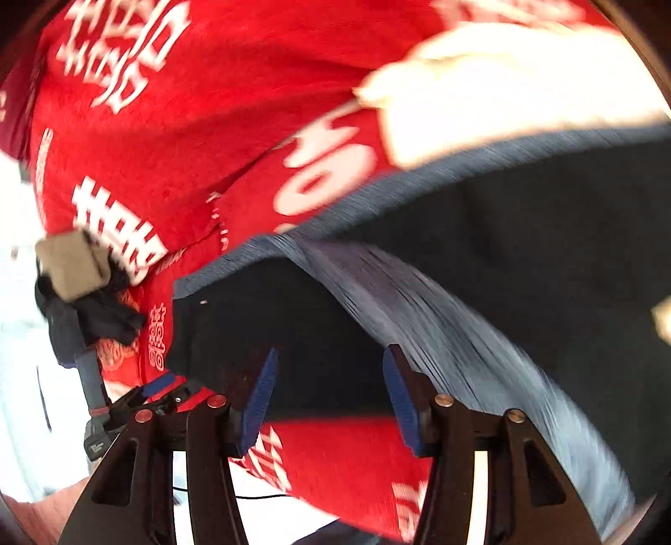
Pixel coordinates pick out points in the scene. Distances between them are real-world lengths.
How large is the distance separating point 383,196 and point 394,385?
151 millimetres

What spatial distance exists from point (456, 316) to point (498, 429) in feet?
0.322

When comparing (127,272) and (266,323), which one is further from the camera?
(127,272)

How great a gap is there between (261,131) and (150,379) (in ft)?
2.369

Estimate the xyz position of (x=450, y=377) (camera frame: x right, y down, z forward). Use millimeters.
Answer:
(77, 59, 144)

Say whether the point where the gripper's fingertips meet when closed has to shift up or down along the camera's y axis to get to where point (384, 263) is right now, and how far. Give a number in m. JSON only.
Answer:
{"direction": "up", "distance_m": 0.052}

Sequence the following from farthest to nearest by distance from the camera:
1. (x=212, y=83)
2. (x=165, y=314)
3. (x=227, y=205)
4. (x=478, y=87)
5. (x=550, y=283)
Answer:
1. (x=165, y=314)
2. (x=227, y=205)
3. (x=212, y=83)
4. (x=478, y=87)
5. (x=550, y=283)

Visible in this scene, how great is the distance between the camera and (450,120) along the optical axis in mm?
180

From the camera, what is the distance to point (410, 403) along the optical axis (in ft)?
0.252

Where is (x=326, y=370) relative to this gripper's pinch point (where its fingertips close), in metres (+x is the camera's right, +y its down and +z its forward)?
(-0.003, 0.036, 0.080)

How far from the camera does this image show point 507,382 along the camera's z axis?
0.124m

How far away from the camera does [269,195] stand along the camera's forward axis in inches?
13.30

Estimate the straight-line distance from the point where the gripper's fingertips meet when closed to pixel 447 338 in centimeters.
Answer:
7.8

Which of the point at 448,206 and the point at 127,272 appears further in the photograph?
the point at 127,272

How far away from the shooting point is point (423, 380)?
0.086 metres

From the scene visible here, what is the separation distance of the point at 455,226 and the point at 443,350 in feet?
0.281

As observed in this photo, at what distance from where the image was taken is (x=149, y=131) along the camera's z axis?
0.259 metres

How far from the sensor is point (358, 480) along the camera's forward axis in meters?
0.187

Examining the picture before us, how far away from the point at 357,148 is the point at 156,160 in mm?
329

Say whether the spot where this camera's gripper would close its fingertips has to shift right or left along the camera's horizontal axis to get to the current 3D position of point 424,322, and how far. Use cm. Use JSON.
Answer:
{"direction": "right", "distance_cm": 6.1}

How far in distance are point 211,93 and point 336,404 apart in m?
0.364

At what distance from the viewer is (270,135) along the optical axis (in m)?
0.300

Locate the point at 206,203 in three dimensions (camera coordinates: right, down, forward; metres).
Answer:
(-0.243, -0.161, 0.453)

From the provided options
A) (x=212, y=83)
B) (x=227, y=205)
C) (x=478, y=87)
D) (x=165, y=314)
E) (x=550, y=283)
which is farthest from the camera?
(x=165, y=314)

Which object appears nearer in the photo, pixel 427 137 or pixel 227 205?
pixel 427 137

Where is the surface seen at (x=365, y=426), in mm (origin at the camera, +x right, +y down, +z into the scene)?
(30, 117, 188)

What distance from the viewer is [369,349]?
0.187 metres
